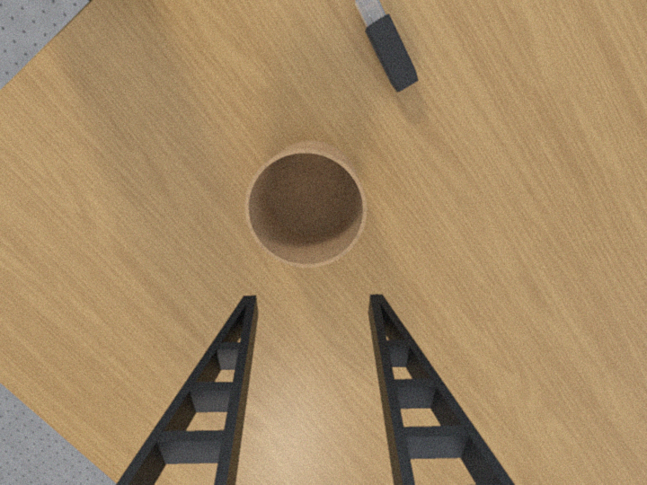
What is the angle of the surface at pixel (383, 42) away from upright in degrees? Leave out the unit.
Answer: 89
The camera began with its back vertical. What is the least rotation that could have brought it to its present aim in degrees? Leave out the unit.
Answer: 71
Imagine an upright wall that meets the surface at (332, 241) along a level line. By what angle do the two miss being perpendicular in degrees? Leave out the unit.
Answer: 89
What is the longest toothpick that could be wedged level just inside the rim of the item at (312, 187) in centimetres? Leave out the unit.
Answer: 6.1
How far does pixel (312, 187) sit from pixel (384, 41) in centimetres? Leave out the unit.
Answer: 9.4
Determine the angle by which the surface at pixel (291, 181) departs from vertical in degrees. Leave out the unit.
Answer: 90
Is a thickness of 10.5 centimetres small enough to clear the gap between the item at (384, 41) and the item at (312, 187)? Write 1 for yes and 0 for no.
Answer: 0
